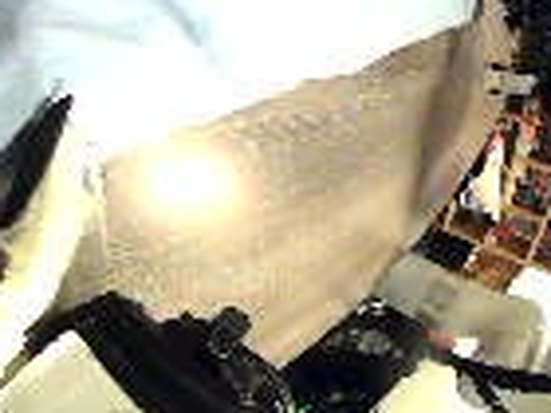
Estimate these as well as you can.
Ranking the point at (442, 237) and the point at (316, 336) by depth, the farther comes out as the point at (442, 237).
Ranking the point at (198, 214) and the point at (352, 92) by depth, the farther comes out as the point at (352, 92).
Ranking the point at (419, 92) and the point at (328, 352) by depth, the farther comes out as the point at (328, 352).
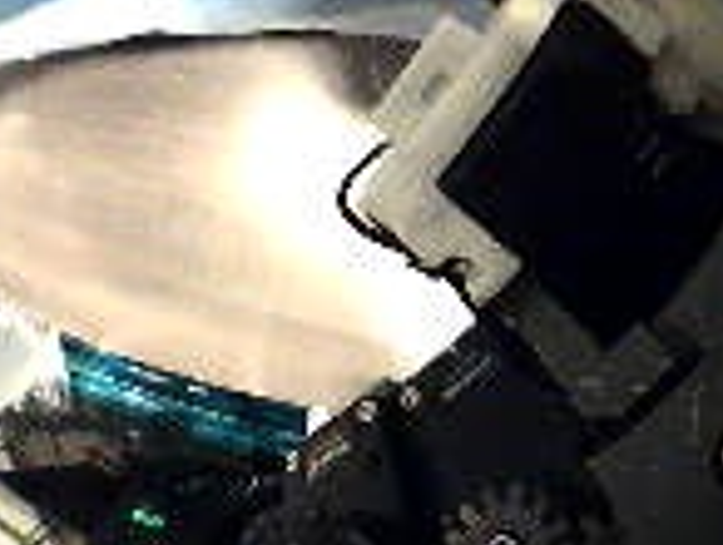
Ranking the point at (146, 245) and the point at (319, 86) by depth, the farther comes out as the point at (146, 245).
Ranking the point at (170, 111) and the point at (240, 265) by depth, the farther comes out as the point at (240, 265).
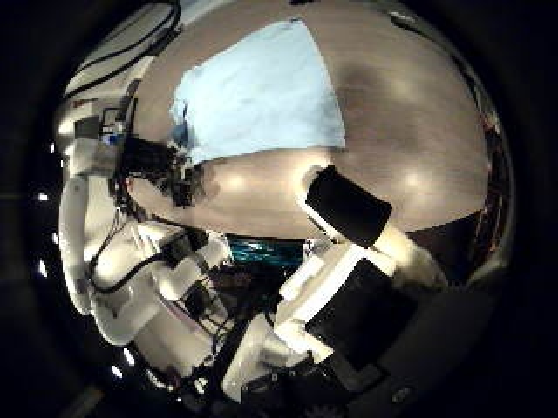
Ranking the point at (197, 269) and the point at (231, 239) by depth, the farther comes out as the point at (231, 239).
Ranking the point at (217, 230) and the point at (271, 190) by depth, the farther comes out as the point at (217, 230).
